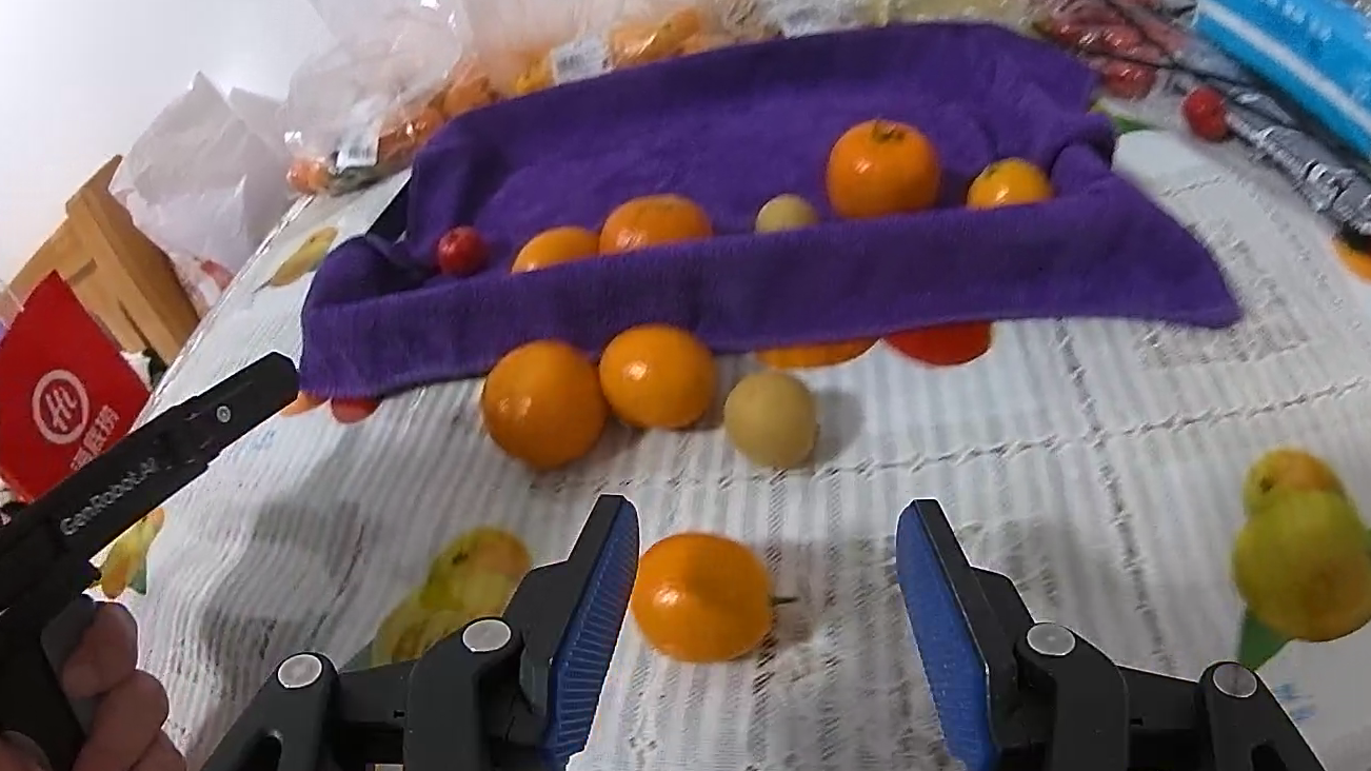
Question: 2 inches: is the yellowish round fruit at (772,417) wider than that? Return a boolean.
Answer: False

Question: How far does the small red fruit at (459,249) sit from the purple towel at (753,105)? Roughly is fine.
Answer: ~7 inches.

